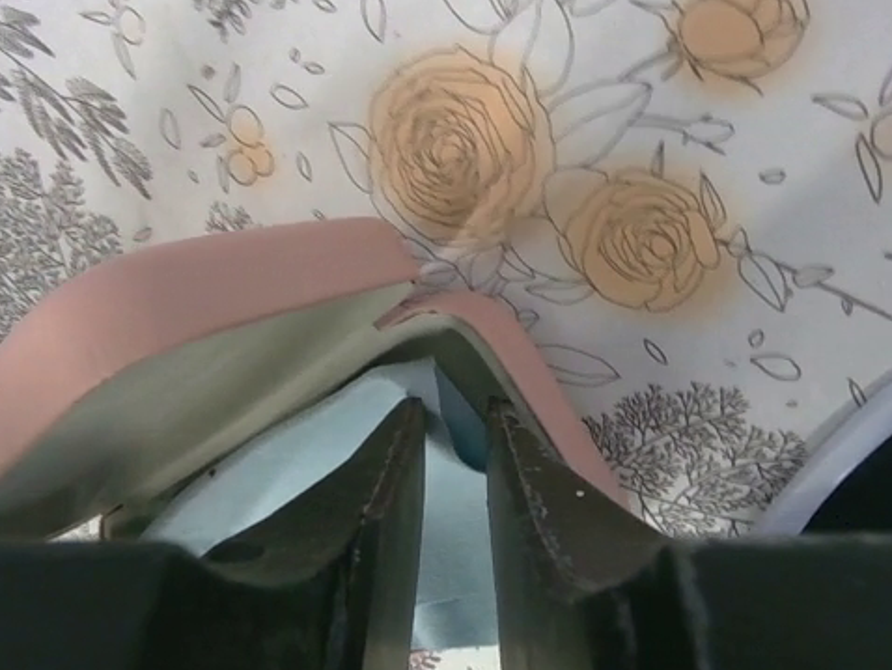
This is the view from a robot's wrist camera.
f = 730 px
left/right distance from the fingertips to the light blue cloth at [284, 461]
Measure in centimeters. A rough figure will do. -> Lining my fingers up with the light blue cloth at [284, 461] takes a sideways move of 4 cm left.
